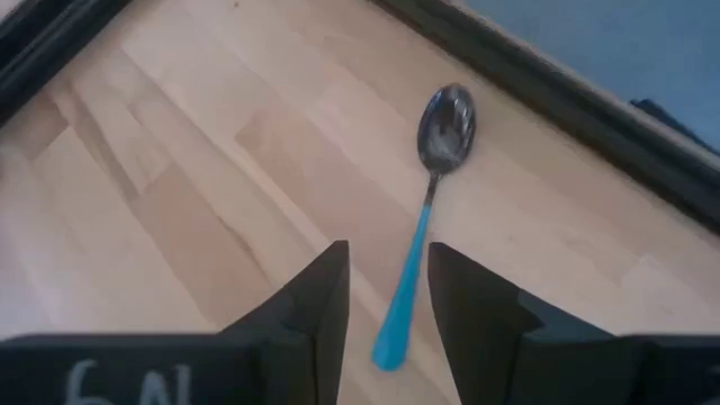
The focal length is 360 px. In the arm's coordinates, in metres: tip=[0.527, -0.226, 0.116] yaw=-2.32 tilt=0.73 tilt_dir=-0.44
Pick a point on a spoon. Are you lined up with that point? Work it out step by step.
Spoon: pixel (428, 214)
Where the gripper would land, going straight down: (426, 294)
Error right in the image: about 0.005 m
Error up in the image: about 0.047 m
Image right, in the arm's axes = (cos(yaw), sin(yaw)) = (cos(-2.32), sin(-2.32)) = (-0.681, -0.732)
Image up, in the arm's axes = (-sin(yaw), cos(yaw)) = (0.732, -0.681)
Move = error right * image right + error up * image up = 0.005 * (-0.681, -0.732) + 0.047 * (0.732, -0.681) = (0.031, -0.036) m
Target = tip + move = (0.527, -0.226) + (0.031, -0.036) = (0.558, -0.262) m
Length of the move = sqrt(0.031^2 + (-0.036)^2) = 0.048 m
Lined up (within 0.02 m)? 0.048 >= 0.02, so no
